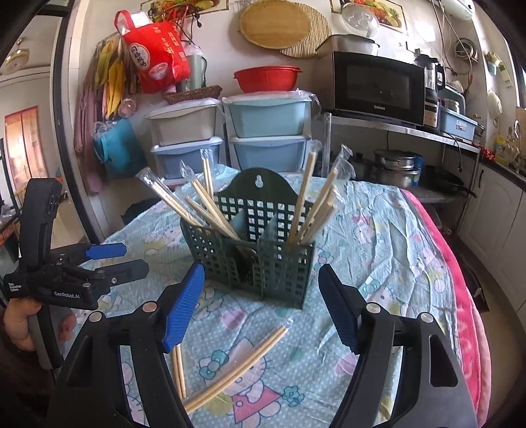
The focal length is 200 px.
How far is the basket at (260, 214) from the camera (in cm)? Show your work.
Real size: about 17.4 cm
Edge pixels: (234, 287), (270, 170)
Size in pixels = sqrt((270 - 234)^2 + (287 - 170)^2) = 122 px
Distance = focal length * real size / size in pixels = 200 * 17.4 / 122 = 28.5 cm
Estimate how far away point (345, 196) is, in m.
0.53
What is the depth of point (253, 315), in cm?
24.7
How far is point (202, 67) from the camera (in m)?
0.84
